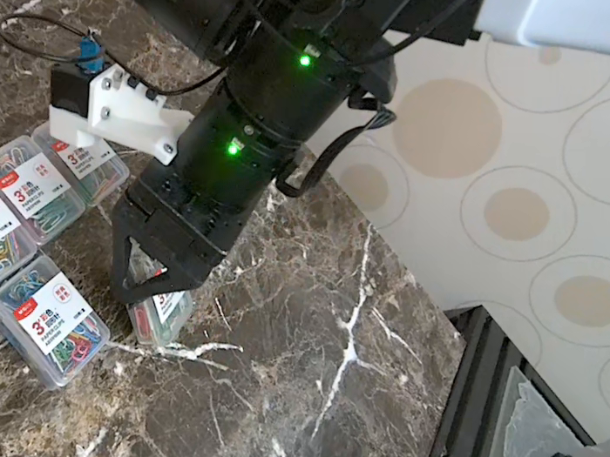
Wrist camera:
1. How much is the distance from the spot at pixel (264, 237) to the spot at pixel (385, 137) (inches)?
Looks like 9.1 in.
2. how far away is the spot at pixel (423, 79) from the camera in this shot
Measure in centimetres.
It's about 68.4 cm away.
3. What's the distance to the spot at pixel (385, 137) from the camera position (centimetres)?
Around 72.5 cm.
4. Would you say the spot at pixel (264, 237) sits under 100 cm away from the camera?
yep
